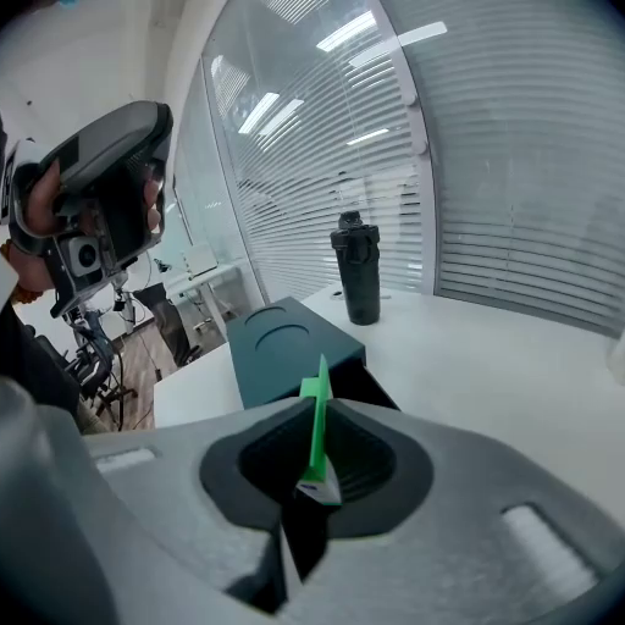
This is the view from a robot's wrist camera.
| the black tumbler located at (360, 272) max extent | 22.0 cm |
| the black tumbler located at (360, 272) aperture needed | 7.4 cm |
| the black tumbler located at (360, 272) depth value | 32.4 cm |
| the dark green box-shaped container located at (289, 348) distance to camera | 24.8 cm |
